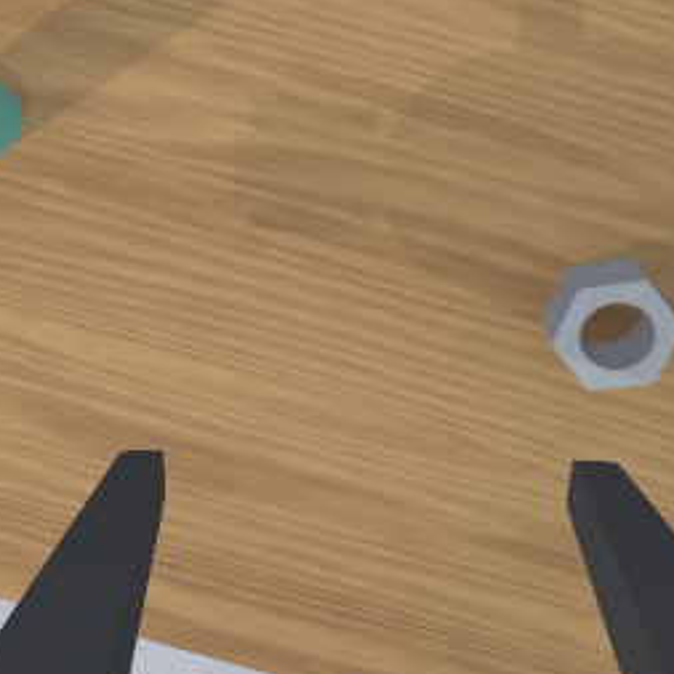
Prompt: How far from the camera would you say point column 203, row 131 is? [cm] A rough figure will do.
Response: 28cm or so.

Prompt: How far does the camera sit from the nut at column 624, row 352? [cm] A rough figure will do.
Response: That's 29cm.

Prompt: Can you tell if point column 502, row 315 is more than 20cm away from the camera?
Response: Yep

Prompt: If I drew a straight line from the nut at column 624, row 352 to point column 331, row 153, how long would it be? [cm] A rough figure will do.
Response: Somewhere around 10cm.

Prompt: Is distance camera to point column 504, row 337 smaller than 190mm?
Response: Nope

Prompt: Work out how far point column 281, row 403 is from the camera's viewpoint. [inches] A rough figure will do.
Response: The camera is 12in from point column 281, row 403.

